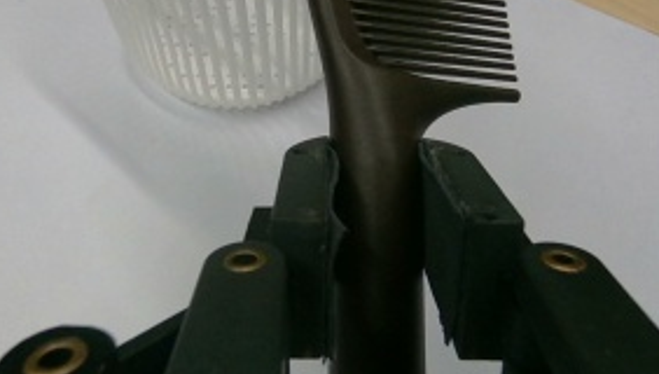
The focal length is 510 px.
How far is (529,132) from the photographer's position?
24.3 cm

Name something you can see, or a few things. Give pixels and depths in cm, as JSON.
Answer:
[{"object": "comb", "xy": [389, 47], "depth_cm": 8.5}]

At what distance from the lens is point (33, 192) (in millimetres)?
226

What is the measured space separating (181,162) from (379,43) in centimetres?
16.9

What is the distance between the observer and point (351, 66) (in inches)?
3.28

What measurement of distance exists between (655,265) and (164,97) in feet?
0.771

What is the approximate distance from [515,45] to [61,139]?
243mm

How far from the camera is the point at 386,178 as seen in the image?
8.2cm

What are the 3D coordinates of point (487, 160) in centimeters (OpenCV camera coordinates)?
(7.3, -1.3, 23.4)

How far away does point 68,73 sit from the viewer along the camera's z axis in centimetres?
26.8

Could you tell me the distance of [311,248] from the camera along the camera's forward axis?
0.067 metres

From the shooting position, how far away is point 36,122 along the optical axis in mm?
249

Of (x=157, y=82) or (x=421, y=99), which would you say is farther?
(x=157, y=82)

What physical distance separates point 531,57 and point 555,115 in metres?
0.042

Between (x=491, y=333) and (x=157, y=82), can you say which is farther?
(x=157, y=82)

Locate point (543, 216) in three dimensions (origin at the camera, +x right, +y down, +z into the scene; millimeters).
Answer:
(91, 12, 217)

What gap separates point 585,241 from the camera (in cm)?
21.0

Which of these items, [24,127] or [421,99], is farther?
[24,127]
